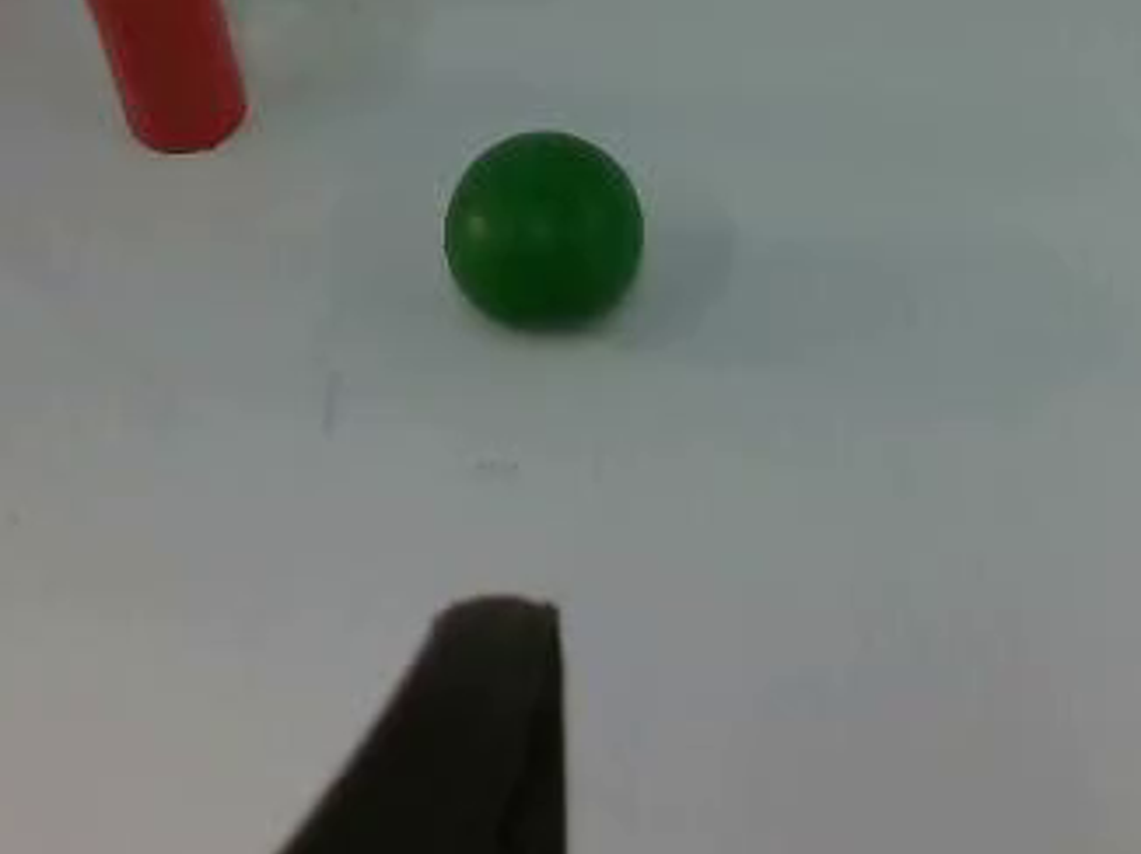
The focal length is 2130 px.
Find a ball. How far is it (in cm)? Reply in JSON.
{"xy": [544, 218], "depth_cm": 45.7}
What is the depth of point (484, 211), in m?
0.459
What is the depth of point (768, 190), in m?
0.503
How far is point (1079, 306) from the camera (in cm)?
47.9
